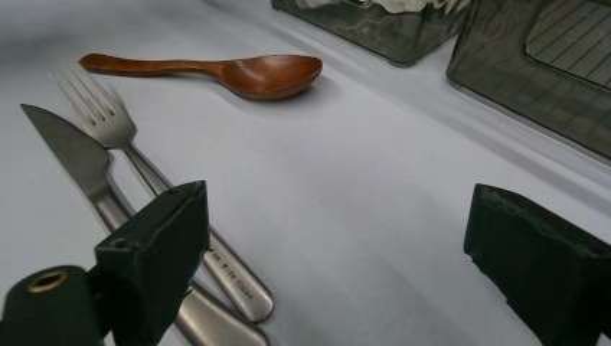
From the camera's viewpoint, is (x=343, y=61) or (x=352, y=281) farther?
(x=343, y=61)

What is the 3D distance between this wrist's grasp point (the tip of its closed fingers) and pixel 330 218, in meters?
0.031

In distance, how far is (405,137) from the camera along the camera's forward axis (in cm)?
16.7

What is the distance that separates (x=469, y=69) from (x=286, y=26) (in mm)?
144

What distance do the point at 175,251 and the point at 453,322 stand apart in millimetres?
97

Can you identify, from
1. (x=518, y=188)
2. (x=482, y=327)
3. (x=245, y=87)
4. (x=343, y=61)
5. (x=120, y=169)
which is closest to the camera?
(x=482, y=327)

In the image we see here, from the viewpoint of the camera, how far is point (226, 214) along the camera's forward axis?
5.71 inches

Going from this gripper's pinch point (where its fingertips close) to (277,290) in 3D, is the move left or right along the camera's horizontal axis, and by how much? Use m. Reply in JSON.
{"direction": "left", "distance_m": 0.020}

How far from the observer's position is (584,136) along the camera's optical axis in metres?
0.152

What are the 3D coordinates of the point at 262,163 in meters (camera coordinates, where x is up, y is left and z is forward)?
(0.005, 0.022, 0.163)

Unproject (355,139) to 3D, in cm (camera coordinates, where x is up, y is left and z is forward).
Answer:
(1.8, -2.7, 16.9)

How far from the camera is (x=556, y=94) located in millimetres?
151

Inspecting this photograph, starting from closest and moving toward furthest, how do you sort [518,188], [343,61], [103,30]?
[518,188]
[343,61]
[103,30]

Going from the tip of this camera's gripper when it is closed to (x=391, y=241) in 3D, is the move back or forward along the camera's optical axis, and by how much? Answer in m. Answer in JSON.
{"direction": "forward", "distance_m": 0.019}

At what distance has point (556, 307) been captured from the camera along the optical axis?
2.38 inches

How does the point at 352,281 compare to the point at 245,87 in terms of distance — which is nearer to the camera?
the point at 352,281

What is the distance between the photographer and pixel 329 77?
0.206m

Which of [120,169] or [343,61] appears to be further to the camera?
[343,61]

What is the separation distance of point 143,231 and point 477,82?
0.607 feet

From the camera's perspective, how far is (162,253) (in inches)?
2.60

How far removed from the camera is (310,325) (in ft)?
0.370

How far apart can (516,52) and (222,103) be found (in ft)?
0.535

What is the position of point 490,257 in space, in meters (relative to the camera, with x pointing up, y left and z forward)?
(-0.021, -0.046, 0.078)

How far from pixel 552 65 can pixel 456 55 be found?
4.8 cm

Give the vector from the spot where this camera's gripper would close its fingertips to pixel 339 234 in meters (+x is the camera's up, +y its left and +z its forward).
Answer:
(-0.020, -0.006, 0.022)

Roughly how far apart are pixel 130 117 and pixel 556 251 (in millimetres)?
213

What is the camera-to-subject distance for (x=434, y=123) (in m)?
0.172
